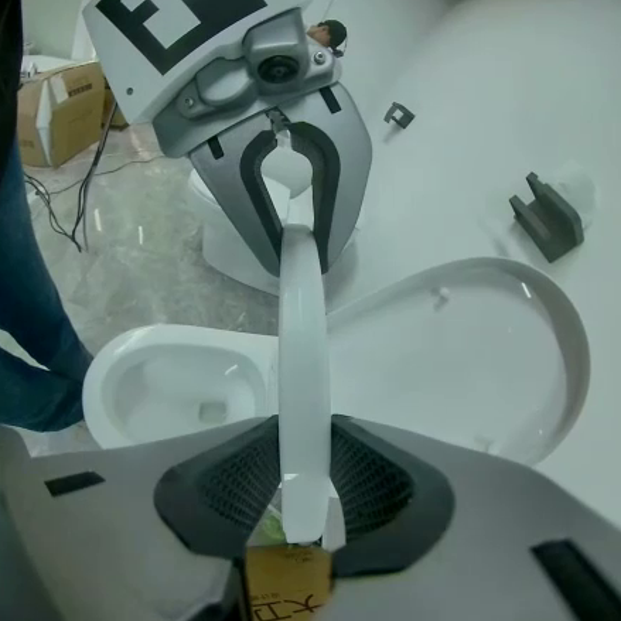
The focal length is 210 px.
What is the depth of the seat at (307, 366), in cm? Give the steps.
Actual size ≈ 2.4 cm
Endpoints: (279, 368), (328, 366)
Apparent size = sqrt((328 - 279)^2 + (368 - 366)^2) = 49 px
Distance = focal length * actual size / apparent size = 210 * 2.4 / 49 = 10.3 cm
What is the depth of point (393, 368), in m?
0.378
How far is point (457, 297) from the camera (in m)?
0.318
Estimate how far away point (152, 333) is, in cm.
40.1
